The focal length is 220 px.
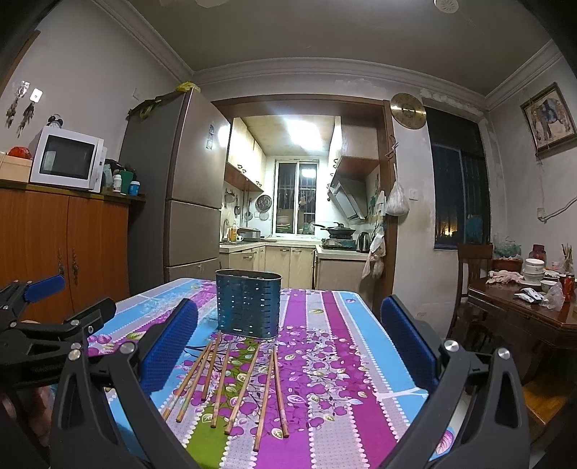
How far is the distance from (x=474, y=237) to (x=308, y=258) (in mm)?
2312

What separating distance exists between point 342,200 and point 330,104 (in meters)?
1.459

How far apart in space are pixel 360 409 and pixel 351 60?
229.1 cm

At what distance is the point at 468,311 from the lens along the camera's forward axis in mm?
1352

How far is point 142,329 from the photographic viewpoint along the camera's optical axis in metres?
0.403

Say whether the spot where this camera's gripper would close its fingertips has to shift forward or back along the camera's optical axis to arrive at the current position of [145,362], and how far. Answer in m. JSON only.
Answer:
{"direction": "back", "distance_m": 0.066}

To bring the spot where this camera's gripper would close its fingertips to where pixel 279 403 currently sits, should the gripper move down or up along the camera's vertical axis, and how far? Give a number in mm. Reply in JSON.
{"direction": "down", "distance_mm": 195}

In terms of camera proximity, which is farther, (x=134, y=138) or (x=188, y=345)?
(x=134, y=138)

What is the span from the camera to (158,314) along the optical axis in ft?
1.648

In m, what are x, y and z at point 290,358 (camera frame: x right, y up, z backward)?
(0.001, -0.228, -0.380)

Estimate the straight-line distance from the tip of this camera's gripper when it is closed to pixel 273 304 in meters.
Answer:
0.345

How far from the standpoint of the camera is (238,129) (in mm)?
2334

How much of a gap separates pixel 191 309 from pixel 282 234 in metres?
3.830

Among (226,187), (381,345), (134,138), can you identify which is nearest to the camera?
(381,345)

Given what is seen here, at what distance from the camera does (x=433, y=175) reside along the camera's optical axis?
58.64 inches

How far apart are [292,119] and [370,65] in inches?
48.07

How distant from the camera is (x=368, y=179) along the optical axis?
2304 millimetres

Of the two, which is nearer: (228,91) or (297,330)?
(297,330)

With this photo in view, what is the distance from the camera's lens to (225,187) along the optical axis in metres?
3.047

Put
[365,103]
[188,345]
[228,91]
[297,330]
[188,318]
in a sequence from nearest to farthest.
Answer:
[188,318]
[188,345]
[297,330]
[365,103]
[228,91]

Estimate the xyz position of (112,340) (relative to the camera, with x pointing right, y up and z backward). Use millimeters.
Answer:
(-373, -214, -315)

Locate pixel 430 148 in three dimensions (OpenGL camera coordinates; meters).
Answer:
(1.188, 0.762, -1.483)

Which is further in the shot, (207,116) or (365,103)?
(365,103)

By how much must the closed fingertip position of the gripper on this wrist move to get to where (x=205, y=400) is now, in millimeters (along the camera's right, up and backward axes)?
(-120, -193, -106)

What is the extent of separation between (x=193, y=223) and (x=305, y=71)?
5.278ft

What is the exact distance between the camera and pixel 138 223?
1060mm

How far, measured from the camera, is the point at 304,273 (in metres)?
3.350
